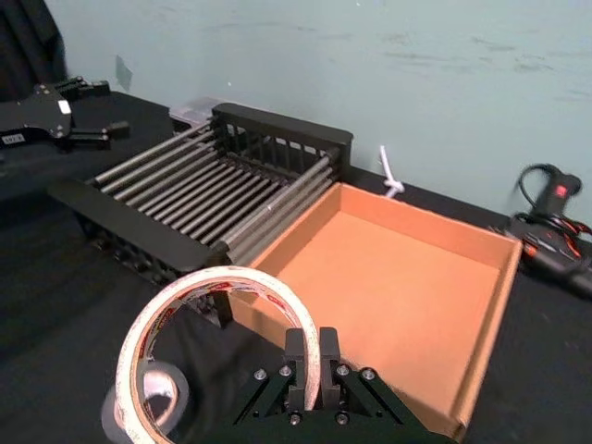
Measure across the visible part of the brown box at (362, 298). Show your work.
Actual size ≈ 20.6 cm
Edge pixels: (253, 262), (493, 342)
Size in pixels = √((493 - 253)² + (342 - 262)²) = 253 px
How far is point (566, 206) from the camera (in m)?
0.411
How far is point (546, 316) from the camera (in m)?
0.326
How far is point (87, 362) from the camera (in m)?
0.307
